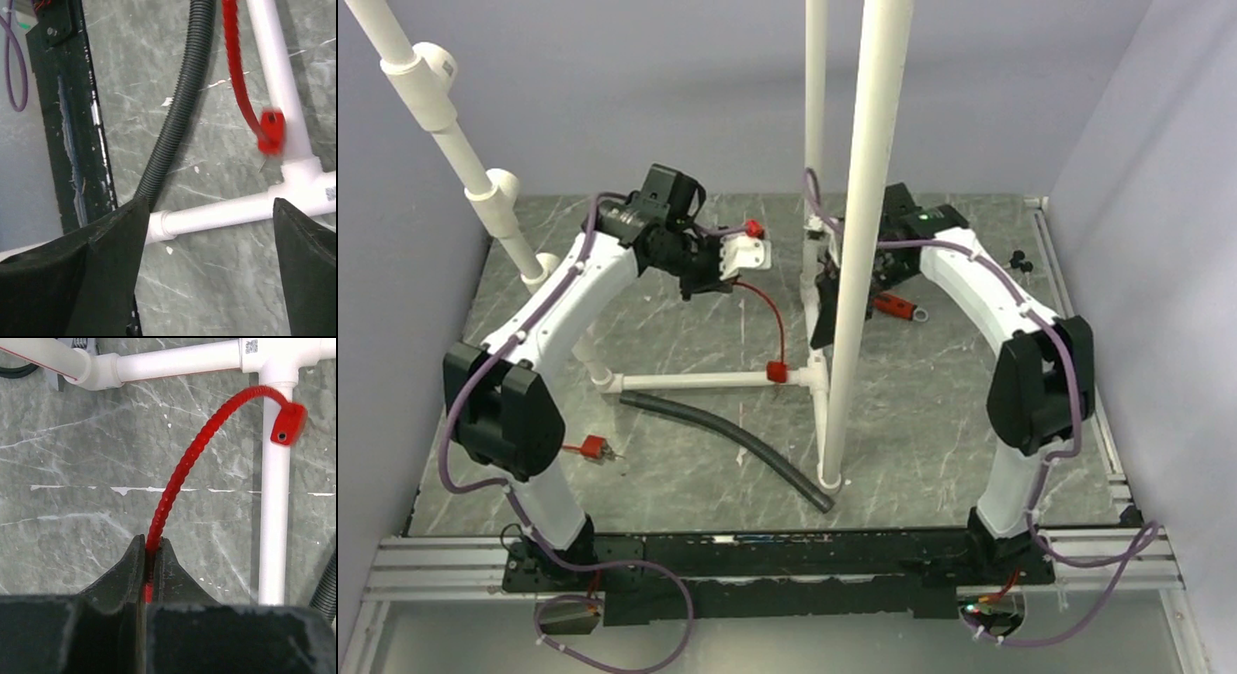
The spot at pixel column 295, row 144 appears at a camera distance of 24.7 centimeters.
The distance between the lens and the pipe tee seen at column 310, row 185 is 23.6 centimeters.
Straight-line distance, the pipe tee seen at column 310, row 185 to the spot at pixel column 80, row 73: 35.8 centimeters.
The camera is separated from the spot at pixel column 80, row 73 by 45.6 centimeters.
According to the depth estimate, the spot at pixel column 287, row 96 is 25.1 centimeters from the camera.
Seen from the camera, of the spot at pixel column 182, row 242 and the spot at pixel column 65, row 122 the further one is the spot at pixel column 65, row 122.
